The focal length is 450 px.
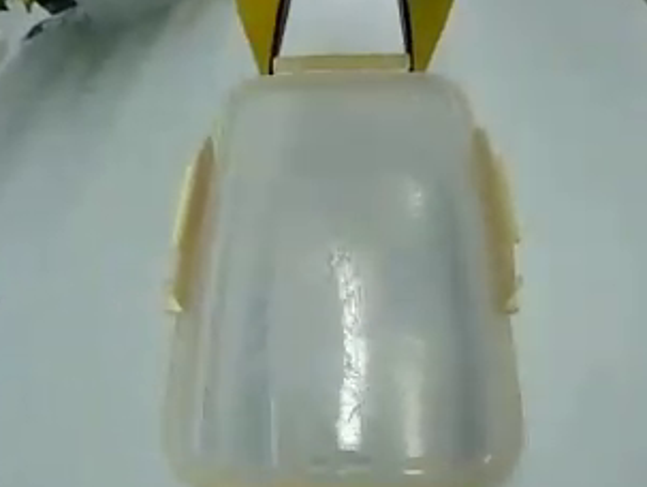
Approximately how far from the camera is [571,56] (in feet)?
0.986

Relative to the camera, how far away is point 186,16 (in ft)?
1.412

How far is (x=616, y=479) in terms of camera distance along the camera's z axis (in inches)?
6.09

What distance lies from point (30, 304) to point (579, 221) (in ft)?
1.167

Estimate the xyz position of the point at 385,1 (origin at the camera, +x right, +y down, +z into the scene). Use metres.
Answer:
(0.055, -0.227, 0.375)

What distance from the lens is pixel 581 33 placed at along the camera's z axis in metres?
0.317

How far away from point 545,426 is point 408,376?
9.6 centimetres

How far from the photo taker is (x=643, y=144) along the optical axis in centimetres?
24.7

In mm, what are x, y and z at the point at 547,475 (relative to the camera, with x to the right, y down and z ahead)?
(101, 101, 164)

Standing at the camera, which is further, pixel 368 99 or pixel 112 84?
pixel 112 84

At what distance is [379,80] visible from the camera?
18.6 centimetres

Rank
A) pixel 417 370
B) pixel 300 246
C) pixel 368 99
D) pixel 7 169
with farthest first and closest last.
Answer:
pixel 7 169
pixel 368 99
pixel 300 246
pixel 417 370

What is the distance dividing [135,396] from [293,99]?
0.171 m

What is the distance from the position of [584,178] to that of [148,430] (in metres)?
0.287

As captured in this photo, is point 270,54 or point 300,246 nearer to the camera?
point 300,246

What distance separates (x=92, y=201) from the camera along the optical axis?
304 millimetres

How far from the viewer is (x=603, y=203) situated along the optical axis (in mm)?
229
